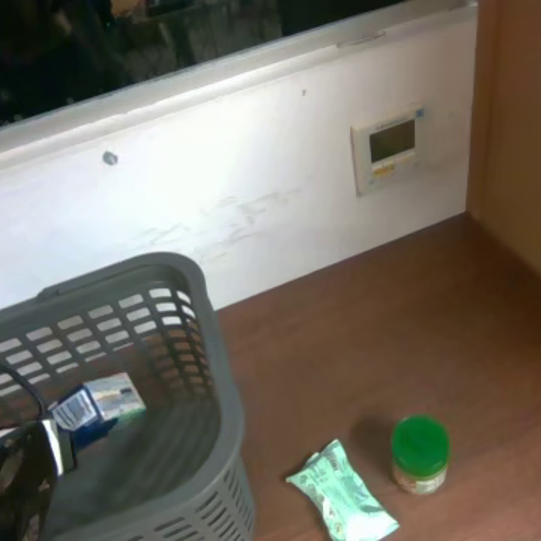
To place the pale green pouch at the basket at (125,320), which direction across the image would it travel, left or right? Left
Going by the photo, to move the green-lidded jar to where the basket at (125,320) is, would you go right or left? Left
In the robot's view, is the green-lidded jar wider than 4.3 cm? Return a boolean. True
